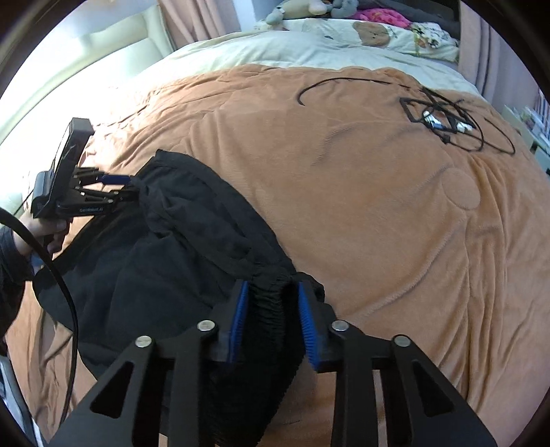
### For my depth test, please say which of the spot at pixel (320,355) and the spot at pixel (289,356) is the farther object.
The spot at pixel (289,356)

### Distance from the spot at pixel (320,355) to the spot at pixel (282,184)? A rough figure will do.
17 cm

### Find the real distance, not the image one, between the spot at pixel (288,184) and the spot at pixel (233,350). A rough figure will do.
17 cm

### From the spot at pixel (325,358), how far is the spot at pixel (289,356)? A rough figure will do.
7 cm

